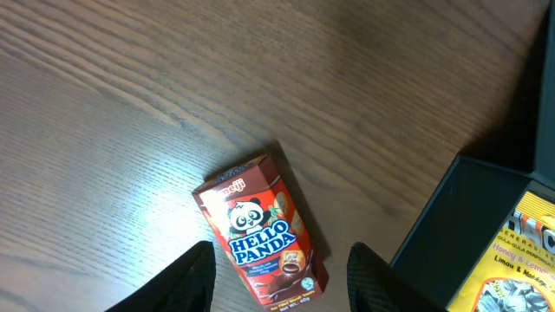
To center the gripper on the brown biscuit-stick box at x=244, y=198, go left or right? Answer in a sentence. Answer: The side of the gripper that the brown biscuit-stick box is on is the left.
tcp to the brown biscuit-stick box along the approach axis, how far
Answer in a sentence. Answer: Moving straight along its axis, the tool tip reaches the level of the brown biscuit-stick box after 12.9 centimetres.
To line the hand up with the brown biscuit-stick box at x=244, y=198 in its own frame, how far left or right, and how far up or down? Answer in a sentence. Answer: Move the gripper 3.0 centimetres to the left and 6.6 centimetres down.
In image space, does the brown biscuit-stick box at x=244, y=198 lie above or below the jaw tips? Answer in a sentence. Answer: In the picture, the brown biscuit-stick box at x=244, y=198 is above the jaw tips.
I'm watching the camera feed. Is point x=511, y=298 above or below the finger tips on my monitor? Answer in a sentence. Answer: Point x=511, y=298 appears below the finger tips in the image.
